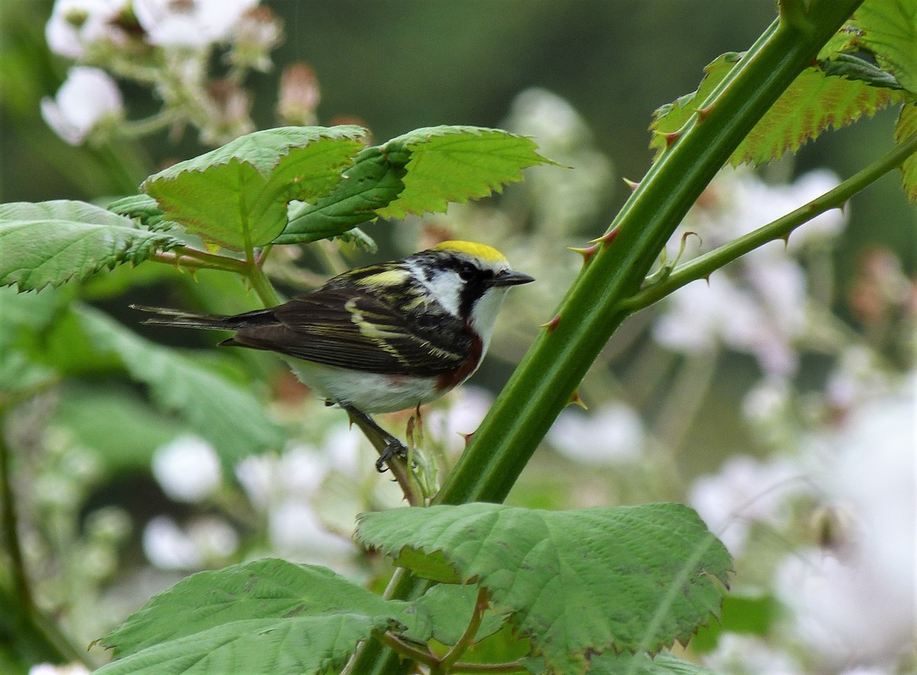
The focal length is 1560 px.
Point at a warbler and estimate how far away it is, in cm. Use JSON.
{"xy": [380, 329], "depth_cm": 51.4}
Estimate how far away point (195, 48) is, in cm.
48.4
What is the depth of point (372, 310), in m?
0.51
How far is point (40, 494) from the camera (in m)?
0.56
